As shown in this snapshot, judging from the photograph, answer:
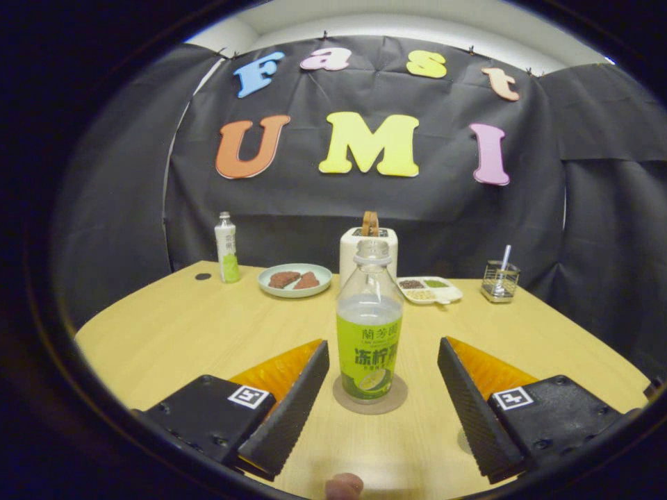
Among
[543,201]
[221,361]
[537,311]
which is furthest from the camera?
[543,201]

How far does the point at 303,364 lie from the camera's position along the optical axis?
11.0cm

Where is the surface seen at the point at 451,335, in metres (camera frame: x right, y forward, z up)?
(0.196, 0.319, -0.172)

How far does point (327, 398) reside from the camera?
20.1 cm

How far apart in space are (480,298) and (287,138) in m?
0.849

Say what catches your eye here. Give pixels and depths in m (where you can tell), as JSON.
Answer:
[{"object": "bottle", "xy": [369, 326], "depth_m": 0.165}, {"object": "toaster", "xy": [351, 243]}, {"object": "round coaster", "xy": [369, 403], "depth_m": 0.189}]

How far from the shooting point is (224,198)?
0.757m

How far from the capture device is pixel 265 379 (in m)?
0.093

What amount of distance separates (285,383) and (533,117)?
1.189 m

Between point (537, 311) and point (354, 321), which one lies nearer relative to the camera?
point (354, 321)

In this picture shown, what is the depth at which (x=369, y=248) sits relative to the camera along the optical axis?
0.605 feet

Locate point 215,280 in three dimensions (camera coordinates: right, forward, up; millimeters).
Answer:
(-362, 602, -98)

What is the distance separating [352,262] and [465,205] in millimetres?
485

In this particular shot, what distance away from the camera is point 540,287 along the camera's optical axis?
0.613 meters

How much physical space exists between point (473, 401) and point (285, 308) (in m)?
0.428

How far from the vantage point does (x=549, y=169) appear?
20.53 inches

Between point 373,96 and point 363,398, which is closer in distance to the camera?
point 363,398

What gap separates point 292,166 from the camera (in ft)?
2.347
